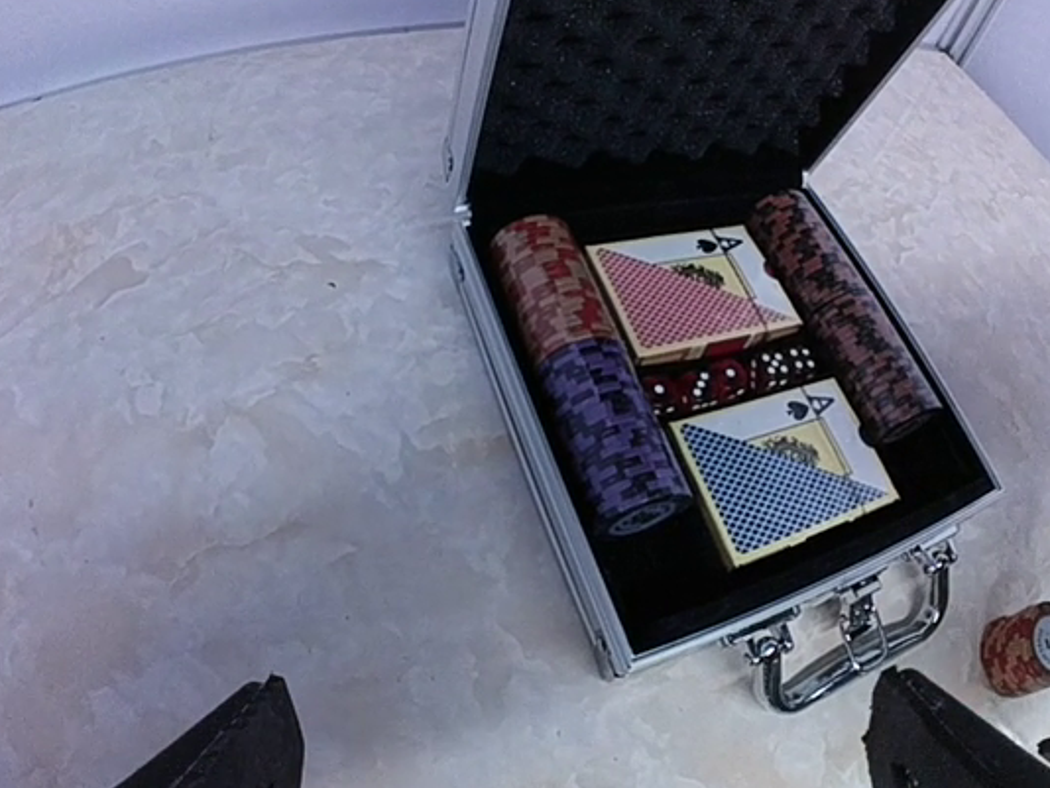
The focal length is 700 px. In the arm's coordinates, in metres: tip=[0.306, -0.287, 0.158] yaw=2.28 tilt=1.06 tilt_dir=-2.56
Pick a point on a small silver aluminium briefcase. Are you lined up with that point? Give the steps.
Small silver aluminium briefcase: at (669, 59)
Where the gripper would land if it went straight down: (492, 764)
Offset right in the picture ≈ 0.052 m
Offset up in the picture ≈ 0.251 m
Picture right, in the arm's axes = (cos(yaw), sin(yaw)) = (cos(2.28), sin(2.28)) = (-0.651, 0.759)
Picture up, in the arm's axes = (-sin(yaw), cos(yaw)) = (-0.759, -0.651)
Move = offset right × picture right + offset up × picture up = 0.052 × (-0.651, 0.759) + 0.251 × (-0.759, -0.651) = (-0.224, -0.124) m
Target = tip + move = (0.306, -0.287) + (-0.224, -0.124) = (0.082, -0.411) m
Length of the move = √((-0.224)² + (-0.124)²) = 0.256 m
Lined up (within 0.02 m)? 0.256 ≥ 0.02, so no
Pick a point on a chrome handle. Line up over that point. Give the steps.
Chrome handle: at (874, 643)
Where the gripper would land if it went straight down: (492, 764)
Offset right in the picture ≈ 0.156 m
Offset up in the picture ≈ 0.040 m
Picture right, in the arm's axes = (cos(yaw), sin(yaw)) = (cos(2.28), sin(2.28)) = (-0.651, 0.759)
Picture up, in the arm's axes = (-sin(yaw), cos(yaw)) = (-0.759, -0.651)
Move = offset right × picture right + offset up × picture up = 0.156 × (-0.651, 0.759) + 0.040 × (-0.759, -0.651) = (-0.132, 0.092) m
Target = tip + move = (0.306, -0.287) + (-0.132, 0.092) = (0.174, -0.195) m
Length of the move = √((-0.132)² + 0.092²) = 0.161 m
Lined up to begin with (within 0.02 m)? 0.161 ≥ 0.02, so no
